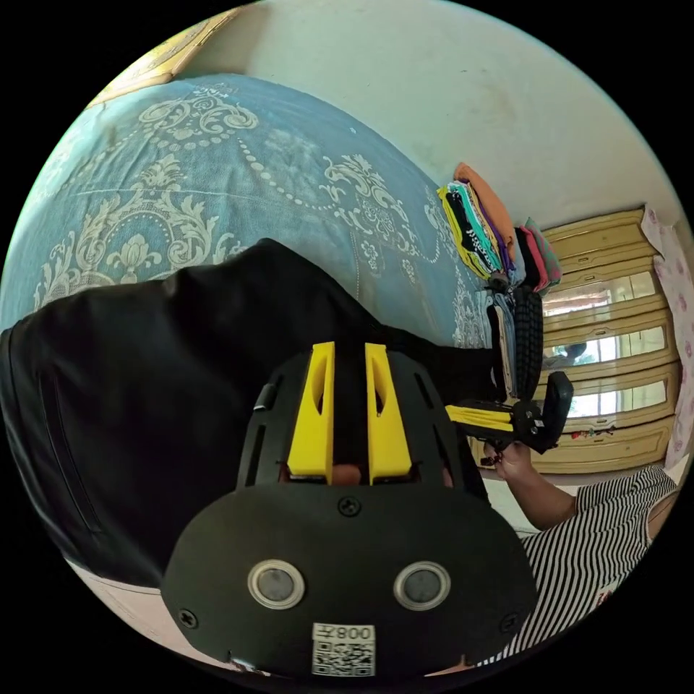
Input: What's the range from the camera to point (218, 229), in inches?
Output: ~7.1 in.
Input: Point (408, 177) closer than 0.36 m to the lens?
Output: No.
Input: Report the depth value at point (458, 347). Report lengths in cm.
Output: ~51.4 cm.
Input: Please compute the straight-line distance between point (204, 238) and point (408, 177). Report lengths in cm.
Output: ~68.4 cm.
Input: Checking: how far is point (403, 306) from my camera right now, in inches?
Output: ~14.6 in.
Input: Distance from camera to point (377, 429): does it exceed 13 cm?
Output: No.
